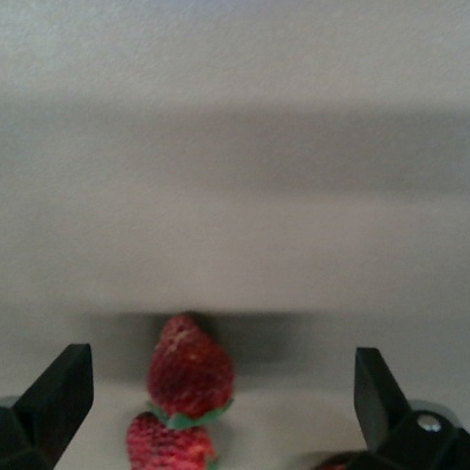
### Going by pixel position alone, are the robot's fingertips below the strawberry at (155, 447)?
No.

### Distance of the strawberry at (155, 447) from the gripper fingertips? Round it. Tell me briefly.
From the fingertips, the distance to the strawberry at (155, 447) comes to 4 centimeters.

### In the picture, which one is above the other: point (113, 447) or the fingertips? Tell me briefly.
In the picture, the fingertips are above point (113, 447).

